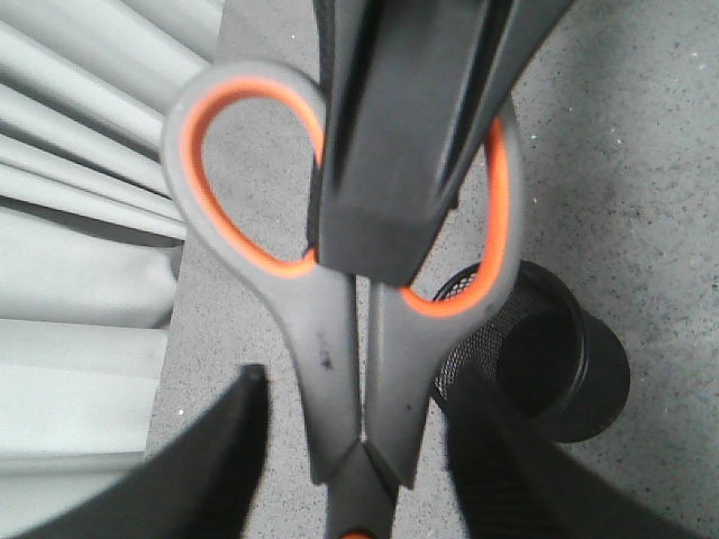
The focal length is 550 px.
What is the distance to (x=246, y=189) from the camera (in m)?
0.619

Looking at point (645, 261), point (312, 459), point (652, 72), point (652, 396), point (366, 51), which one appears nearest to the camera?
point (366, 51)

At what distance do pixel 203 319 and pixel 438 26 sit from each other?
1.757 ft

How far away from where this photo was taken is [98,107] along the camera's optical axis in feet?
2.106

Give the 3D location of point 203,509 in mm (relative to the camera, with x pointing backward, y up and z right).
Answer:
(-65, -30, -18)

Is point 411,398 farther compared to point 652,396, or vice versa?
point 652,396

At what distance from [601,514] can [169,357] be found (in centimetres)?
58.5

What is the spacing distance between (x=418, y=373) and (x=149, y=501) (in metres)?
0.056

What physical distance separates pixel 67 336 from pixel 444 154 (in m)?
0.539

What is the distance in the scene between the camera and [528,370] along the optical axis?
33.8cm

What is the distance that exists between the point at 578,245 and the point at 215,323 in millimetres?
364

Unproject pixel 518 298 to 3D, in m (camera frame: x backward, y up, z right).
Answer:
(-0.319, -0.029, 0.091)

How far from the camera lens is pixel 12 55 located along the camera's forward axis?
1.878 ft

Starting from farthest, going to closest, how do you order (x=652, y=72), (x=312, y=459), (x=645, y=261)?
(x=652, y=72) → (x=645, y=261) → (x=312, y=459)

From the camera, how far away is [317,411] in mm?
108

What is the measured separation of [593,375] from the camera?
0.285 meters

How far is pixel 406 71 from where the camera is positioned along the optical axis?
0.092 metres

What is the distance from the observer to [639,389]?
0.321 meters

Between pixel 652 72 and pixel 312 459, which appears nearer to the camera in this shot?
pixel 312 459

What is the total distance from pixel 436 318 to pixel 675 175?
30.8 cm

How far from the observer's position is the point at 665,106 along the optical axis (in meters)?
0.368

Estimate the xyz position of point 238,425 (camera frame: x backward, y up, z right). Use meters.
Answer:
(-0.086, -0.027, -0.019)

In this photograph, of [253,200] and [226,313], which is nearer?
[226,313]
